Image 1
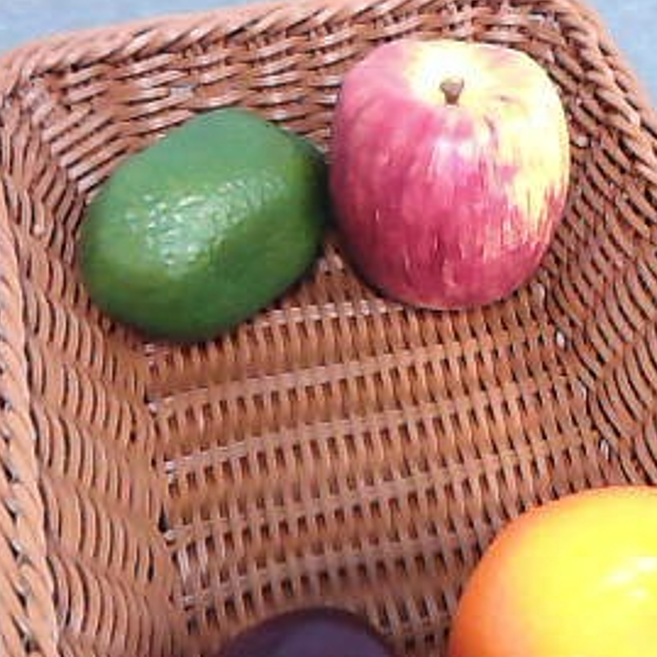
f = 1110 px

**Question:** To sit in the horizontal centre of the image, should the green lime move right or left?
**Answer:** right

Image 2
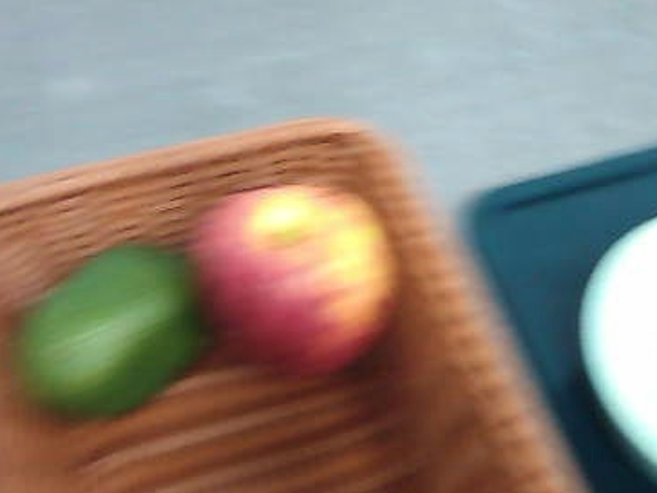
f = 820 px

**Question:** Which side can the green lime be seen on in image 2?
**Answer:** left

